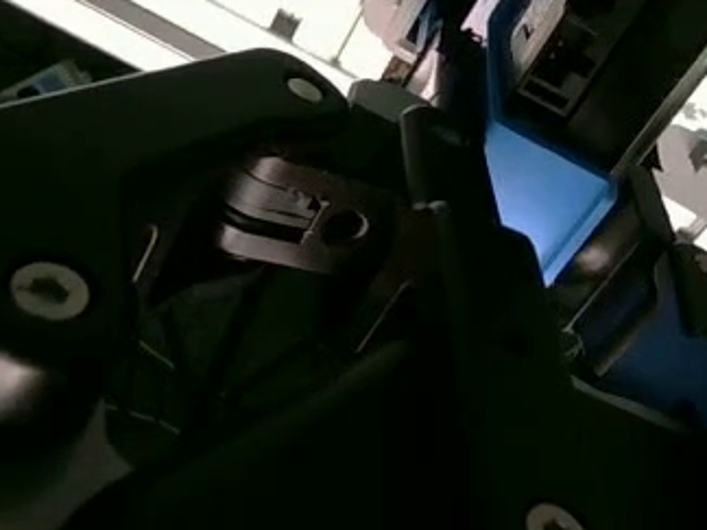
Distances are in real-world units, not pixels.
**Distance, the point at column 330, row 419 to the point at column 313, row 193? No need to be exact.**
About 4 centimetres, straight-line.

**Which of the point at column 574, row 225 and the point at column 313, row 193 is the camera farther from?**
The farther one is the point at column 574, row 225.

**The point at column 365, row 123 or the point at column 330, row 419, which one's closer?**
The point at column 330, row 419 is nearer the lens.

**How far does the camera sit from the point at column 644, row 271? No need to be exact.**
12 centimetres from the camera.

